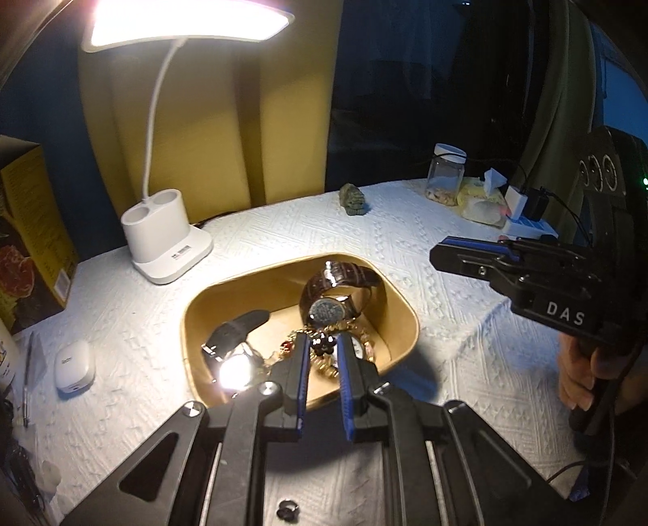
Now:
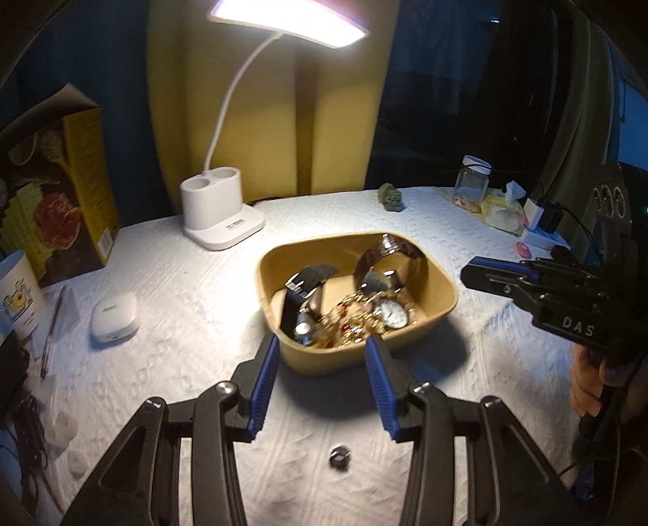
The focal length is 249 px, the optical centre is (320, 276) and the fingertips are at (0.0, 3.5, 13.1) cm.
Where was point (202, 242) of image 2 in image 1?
[148, 277]
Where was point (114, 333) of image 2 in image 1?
[73, 385]
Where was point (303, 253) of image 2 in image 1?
[242, 287]
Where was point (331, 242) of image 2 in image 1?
[270, 273]
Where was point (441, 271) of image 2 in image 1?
[401, 298]
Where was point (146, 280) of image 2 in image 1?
[99, 323]
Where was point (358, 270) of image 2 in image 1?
[302, 303]
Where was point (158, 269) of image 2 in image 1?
[110, 310]
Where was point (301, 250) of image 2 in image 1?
[239, 286]
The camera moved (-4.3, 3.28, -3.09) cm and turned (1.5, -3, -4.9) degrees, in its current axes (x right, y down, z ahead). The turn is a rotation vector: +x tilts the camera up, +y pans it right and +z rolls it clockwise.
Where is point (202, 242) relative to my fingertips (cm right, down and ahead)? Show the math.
Match in image 1: (148, 277)
Lens distortion: too large to triangulate
Depth by eye ≈ 28.9 cm
Right of the camera ≈ -15.0 cm
Down from the camera ≈ -4.2 cm
From the fingertips = (right, down, depth) − fingertips = (-15.0, -4.2, 28.9) − (0.0, 3.5, 13.1) = (-15.0, -7.7, 15.8) cm
Would the fingertips close on that exact spot? no
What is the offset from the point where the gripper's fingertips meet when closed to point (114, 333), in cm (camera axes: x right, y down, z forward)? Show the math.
Match in image 1: (73, 385)
Lens distortion: too large to triangulate
Depth by eye ≈ 16.7 cm
Right of the camera ≈ -19.2 cm
Down from the camera ≈ 5.3 cm
From the fingertips = (right, down, depth) − fingertips = (-19.2, 5.3, 16.7) − (0.0, 3.5, 13.1) = (-19.2, 1.8, 3.6) cm
Would the fingertips close on that exact spot? no
